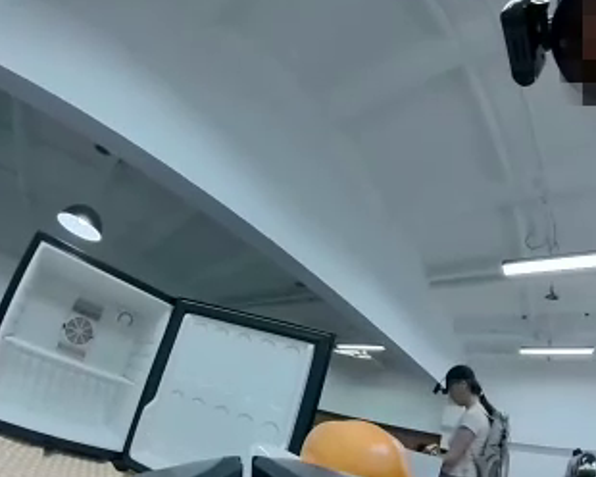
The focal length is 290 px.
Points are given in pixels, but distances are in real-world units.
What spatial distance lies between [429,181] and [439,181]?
0.333 feet

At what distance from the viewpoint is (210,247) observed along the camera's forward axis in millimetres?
4096

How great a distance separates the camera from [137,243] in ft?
13.92

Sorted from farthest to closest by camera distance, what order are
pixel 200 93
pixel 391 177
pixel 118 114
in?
pixel 391 177 → pixel 200 93 → pixel 118 114

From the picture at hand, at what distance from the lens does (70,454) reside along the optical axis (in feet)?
1.40

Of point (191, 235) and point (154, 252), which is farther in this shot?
point (154, 252)

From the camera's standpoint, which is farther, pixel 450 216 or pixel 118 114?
pixel 450 216

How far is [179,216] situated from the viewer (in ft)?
12.09

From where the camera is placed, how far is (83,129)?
1.47 meters

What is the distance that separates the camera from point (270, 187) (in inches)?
88.46

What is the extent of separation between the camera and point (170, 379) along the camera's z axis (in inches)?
23.31

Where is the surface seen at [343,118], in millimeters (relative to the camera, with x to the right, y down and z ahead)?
(444, -1154, 2845)

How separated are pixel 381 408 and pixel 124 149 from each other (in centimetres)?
524.8

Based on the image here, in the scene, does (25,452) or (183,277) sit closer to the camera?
(25,452)

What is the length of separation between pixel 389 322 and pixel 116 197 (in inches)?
150.52

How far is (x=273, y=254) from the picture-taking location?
2254 millimetres

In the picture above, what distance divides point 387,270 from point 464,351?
11.327 ft

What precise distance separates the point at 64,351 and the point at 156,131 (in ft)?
4.74

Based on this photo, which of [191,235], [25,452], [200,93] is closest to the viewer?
[25,452]

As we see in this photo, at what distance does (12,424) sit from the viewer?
0.35m

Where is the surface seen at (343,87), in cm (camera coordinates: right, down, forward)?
(42.3, -135.0, 260.9)

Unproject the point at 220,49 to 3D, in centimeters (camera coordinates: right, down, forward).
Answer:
(-56.2, -156.9, 222.1)

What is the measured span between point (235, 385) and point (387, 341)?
2.97 metres
